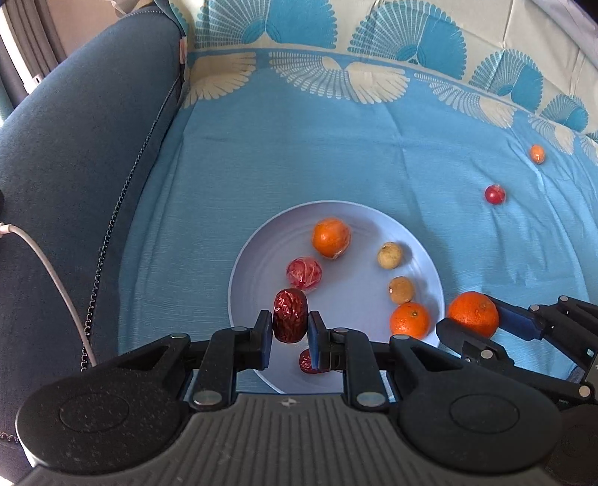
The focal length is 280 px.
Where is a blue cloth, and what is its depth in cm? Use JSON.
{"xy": [262, 149], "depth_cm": 34.7}
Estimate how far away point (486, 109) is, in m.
0.442
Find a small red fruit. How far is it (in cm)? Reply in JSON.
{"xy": [495, 194], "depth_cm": 31.2}
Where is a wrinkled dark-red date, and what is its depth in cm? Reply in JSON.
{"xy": [289, 314], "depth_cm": 14.5}
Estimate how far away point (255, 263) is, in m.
0.254
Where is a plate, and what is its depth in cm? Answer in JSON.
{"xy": [351, 294], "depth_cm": 25.9}
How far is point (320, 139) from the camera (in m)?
0.364
